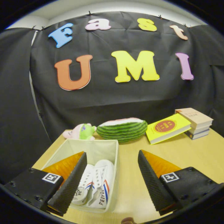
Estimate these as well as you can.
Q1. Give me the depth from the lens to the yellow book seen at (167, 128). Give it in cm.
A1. Depth: 52.4 centimetres.

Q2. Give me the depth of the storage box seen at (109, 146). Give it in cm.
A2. Depth: 33.1 centimetres.

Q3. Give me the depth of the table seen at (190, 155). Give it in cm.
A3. Depth: 34.4 centimetres.

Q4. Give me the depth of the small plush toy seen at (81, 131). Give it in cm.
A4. Depth: 54.4 centimetres.

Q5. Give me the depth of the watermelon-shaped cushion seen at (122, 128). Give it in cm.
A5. Depth: 51.5 centimetres.

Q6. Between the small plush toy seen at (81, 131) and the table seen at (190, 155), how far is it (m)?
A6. That's roughly 0.623 metres.

